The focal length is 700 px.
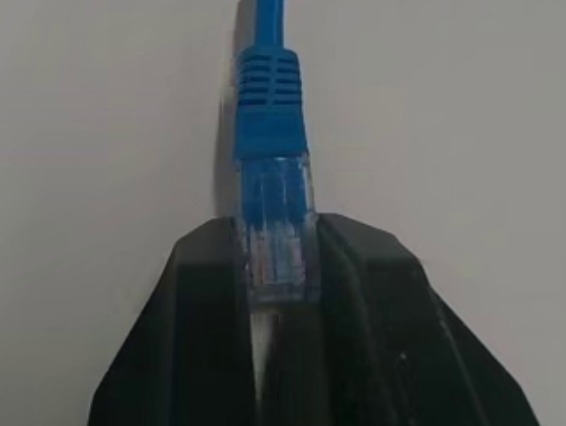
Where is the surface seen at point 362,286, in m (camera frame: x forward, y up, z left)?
(0.075, -0.008, -0.008)

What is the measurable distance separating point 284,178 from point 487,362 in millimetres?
37

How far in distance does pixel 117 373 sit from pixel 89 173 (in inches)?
1.74

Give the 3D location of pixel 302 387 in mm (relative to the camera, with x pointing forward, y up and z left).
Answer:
(93, -23, -2)

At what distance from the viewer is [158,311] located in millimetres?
74

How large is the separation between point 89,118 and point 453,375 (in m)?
0.070

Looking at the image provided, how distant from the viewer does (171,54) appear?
0.387 feet

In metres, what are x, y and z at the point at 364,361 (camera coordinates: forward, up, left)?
(0.070, -0.014, -0.008)

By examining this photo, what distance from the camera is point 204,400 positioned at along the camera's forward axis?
6.5 centimetres

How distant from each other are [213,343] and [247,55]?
5.4 centimetres

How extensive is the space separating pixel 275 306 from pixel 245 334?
25 mm

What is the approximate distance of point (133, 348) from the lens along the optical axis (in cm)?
7.1

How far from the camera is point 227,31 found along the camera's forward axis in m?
0.122

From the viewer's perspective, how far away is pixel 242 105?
0.335 feet

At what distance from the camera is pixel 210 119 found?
0.370 ft

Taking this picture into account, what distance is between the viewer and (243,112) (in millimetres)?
101

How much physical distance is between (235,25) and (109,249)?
48 mm

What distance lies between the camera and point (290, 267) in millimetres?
91
